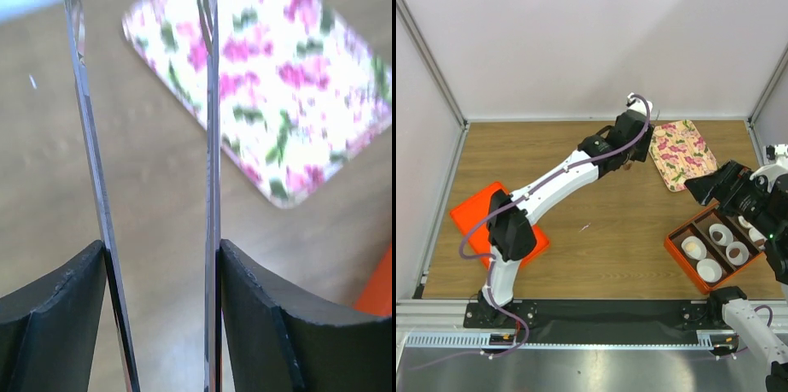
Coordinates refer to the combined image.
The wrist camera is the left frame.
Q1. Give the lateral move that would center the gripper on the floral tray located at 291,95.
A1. Probably 153mm right.

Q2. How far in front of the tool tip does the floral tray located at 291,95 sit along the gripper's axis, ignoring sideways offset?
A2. Approximately 273mm.

